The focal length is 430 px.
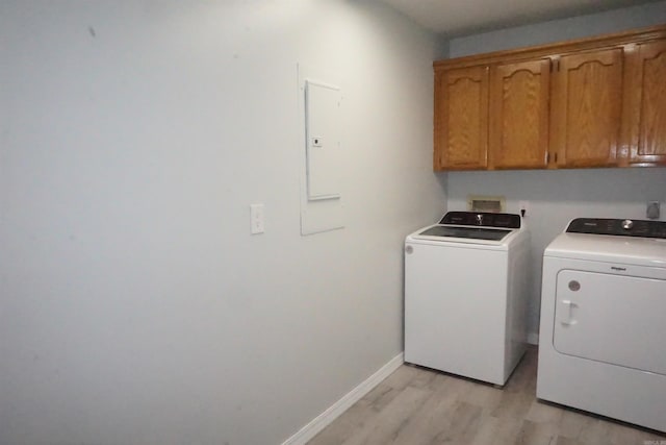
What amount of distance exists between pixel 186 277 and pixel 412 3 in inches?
83.4

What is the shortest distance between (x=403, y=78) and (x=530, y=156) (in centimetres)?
103

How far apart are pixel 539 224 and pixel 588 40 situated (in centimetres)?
129

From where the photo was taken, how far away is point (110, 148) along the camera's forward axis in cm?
130

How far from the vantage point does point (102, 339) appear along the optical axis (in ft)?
4.31

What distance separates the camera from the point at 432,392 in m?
2.64

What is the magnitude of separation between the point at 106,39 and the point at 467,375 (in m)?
2.64

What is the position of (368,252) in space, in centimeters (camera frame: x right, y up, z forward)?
(22, -18, 261)

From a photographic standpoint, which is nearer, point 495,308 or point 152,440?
point 152,440

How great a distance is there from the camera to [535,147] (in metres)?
2.91

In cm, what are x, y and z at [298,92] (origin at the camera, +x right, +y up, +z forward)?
(-16, 61, 199)

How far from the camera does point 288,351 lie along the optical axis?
2.03m

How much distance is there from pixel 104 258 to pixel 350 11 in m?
1.79

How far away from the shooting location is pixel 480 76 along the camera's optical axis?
120 inches

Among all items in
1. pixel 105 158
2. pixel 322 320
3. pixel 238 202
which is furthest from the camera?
pixel 322 320

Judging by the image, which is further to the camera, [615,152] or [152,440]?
[615,152]

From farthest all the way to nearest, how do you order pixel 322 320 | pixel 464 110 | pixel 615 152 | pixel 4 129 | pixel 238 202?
pixel 464 110
pixel 615 152
pixel 322 320
pixel 238 202
pixel 4 129

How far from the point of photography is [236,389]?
1774 millimetres

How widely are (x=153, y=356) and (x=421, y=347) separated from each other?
1945 millimetres

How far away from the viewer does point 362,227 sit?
8.30 feet

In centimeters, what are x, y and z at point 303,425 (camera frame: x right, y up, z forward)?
(-15, -103, 216)

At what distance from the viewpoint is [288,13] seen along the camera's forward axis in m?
1.91

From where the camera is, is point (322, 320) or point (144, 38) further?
point (322, 320)
